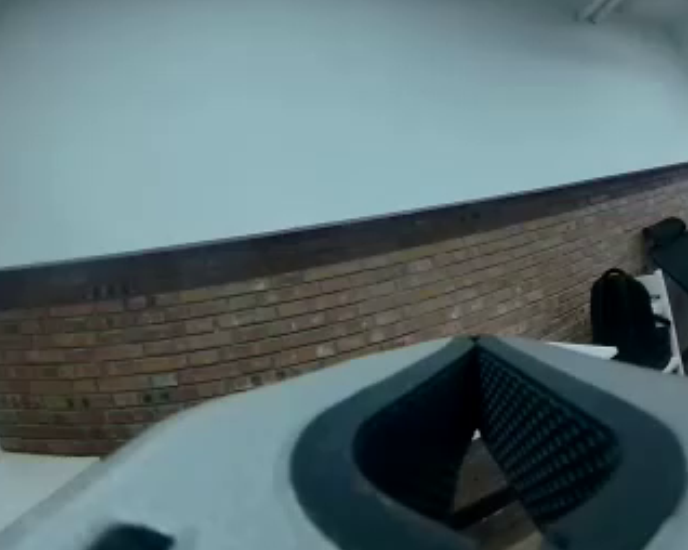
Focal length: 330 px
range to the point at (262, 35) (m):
1.282
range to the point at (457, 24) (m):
1.394
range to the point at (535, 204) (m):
1.500
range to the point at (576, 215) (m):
1.522
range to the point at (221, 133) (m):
1.244
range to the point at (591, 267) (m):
1.502
